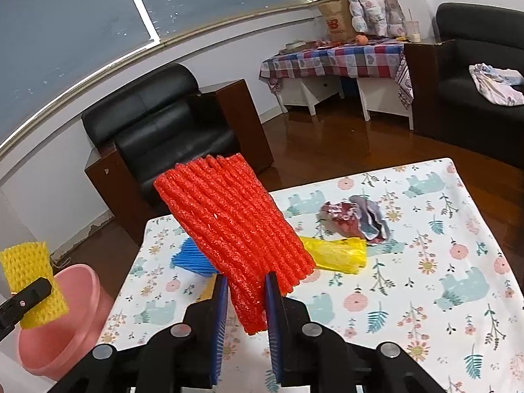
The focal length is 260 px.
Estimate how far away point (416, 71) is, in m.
0.949
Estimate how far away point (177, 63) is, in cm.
157.4
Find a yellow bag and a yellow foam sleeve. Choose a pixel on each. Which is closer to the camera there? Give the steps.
Yellow bag: at (343, 255), depth ≈ 24.6 cm
Yellow foam sleeve: at (25, 262), depth ≈ 17.5 cm
Comparison: 17.5 < 24.6
Closer: yellow foam sleeve
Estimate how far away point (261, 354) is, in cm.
21.7
